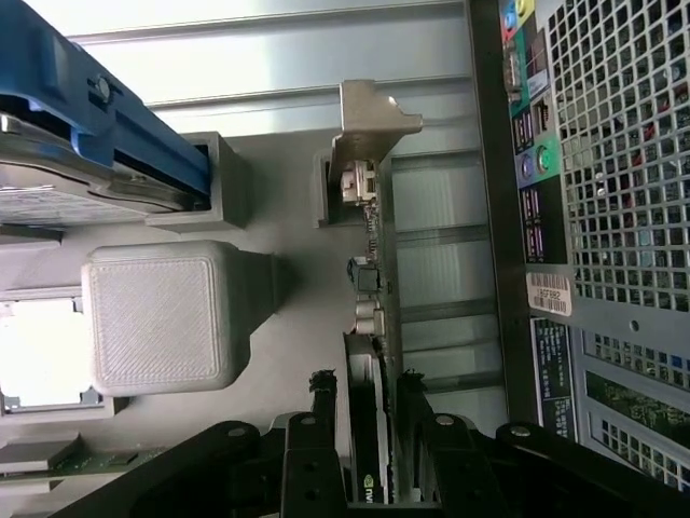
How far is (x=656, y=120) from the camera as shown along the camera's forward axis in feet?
0.395

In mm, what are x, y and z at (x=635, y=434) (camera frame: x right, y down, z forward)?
(117, 68, 168)

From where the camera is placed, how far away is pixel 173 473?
0.083 meters

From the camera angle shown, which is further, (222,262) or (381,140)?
(381,140)

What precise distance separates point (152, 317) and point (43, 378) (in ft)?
0.562

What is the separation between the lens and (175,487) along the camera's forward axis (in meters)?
0.081

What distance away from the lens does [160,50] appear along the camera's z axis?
222 millimetres

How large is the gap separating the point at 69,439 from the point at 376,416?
0.176m

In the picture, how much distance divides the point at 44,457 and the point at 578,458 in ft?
0.735

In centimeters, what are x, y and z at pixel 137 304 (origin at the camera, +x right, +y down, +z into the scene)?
(-3.8, 0.7, 7.8)

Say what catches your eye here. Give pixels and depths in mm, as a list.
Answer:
- gpu (369, 355): 142 mm

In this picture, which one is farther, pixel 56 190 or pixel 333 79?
pixel 333 79

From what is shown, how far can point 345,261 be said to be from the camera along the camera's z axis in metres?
0.220

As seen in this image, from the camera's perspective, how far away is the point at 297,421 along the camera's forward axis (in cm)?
10.6

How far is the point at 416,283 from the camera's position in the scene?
8.84 inches

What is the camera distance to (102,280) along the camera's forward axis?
0.078 m

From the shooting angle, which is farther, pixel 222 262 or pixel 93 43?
pixel 93 43

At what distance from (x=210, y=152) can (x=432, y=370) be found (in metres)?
0.153
